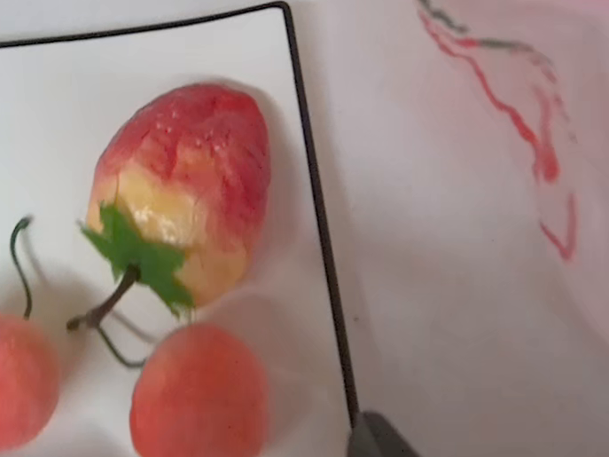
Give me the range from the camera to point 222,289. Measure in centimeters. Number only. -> 18.5
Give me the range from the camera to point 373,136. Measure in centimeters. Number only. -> 24.3
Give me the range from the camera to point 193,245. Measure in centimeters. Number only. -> 17.5
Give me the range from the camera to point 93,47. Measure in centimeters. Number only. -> 22.8
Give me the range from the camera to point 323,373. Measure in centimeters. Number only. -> 21.4
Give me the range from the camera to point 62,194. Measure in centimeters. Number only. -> 21.1
